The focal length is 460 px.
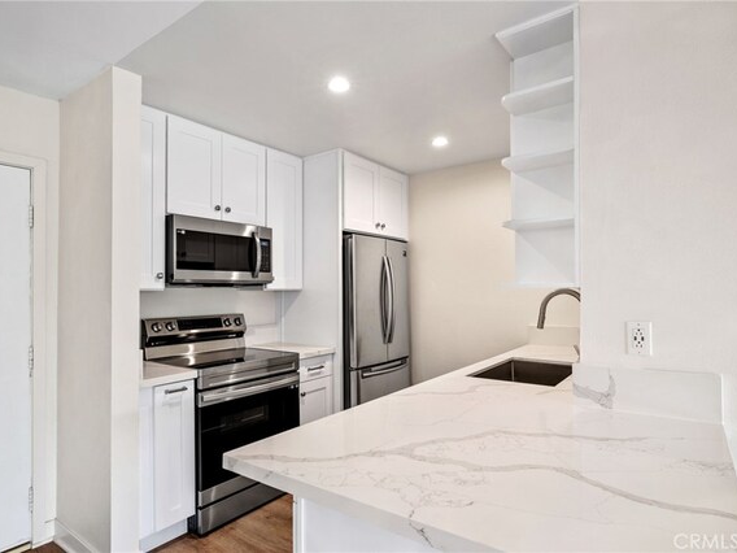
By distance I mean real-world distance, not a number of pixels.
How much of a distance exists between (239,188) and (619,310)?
2361 millimetres

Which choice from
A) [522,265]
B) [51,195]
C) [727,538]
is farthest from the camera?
[51,195]

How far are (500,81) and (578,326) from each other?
1.83 m

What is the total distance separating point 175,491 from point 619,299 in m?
2.22

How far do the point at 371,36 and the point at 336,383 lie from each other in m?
2.29

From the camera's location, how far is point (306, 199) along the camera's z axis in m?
3.53

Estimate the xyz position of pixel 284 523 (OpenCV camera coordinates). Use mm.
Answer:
(-460, 1356, 2513)

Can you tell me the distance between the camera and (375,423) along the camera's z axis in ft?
4.59

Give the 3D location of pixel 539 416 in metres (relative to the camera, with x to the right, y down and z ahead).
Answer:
(0.54, 0.44, 1.48)

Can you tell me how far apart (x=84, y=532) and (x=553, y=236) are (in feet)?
8.31

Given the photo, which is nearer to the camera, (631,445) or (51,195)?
(631,445)

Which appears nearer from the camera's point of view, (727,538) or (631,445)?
(727,538)

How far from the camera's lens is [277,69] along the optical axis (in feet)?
6.99

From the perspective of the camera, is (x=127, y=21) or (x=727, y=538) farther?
(x=127, y=21)

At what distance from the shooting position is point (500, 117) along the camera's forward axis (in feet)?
9.09

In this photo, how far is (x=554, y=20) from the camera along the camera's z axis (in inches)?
67.3

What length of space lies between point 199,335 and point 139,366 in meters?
0.92

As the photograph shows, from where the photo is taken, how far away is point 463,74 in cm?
219

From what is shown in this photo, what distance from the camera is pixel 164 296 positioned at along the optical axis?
2.92 metres

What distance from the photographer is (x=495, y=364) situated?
247cm

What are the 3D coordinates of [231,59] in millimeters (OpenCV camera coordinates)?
(-606, -961, 2019)

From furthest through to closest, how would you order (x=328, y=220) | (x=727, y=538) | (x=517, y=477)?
(x=328, y=220), (x=517, y=477), (x=727, y=538)

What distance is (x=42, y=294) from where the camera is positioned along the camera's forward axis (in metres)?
2.33
